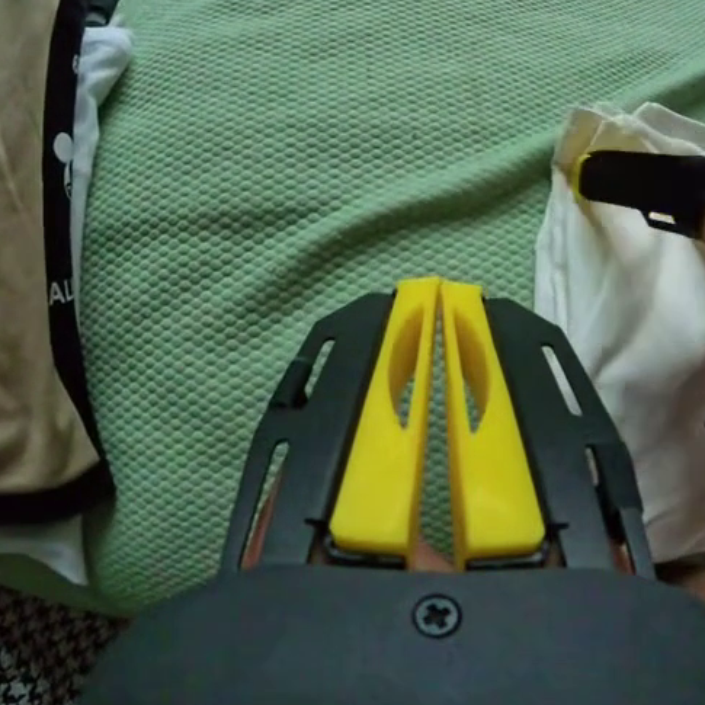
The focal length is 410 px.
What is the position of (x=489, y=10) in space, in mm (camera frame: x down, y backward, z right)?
(-249, -219, 88)

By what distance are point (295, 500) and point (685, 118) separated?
33.0cm

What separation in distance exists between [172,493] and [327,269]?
14.6cm

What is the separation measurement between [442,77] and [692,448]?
0.28m

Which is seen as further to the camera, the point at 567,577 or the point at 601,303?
the point at 601,303

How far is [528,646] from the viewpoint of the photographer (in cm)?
4.4

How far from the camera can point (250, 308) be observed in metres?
0.21

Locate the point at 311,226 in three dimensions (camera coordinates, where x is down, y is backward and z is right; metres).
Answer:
(-0.065, -0.209, -0.023)

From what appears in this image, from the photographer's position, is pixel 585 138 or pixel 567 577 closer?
pixel 567 577

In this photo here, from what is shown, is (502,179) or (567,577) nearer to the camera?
(567,577)

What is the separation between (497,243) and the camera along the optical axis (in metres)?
0.20

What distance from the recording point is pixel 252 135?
8.37 inches

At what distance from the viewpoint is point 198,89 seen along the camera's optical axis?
216 millimetres

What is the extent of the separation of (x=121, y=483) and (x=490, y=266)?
23.8 centimetres

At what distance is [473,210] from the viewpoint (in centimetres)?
20.3

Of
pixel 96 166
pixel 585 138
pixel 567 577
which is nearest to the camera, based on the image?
pixel 567 577

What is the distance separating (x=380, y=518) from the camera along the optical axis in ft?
0.23

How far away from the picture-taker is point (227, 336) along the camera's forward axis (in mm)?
211

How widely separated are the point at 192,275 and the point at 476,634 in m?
0.21

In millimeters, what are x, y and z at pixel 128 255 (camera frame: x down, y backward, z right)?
(-51, -215, -130)

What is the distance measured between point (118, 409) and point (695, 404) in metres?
0.33

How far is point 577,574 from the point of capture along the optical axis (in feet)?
0.16

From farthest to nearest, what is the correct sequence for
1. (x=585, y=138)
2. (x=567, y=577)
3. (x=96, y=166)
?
1. (x=96, y=166)
2. (x=585, y=138)
3. (x=567, y=577)
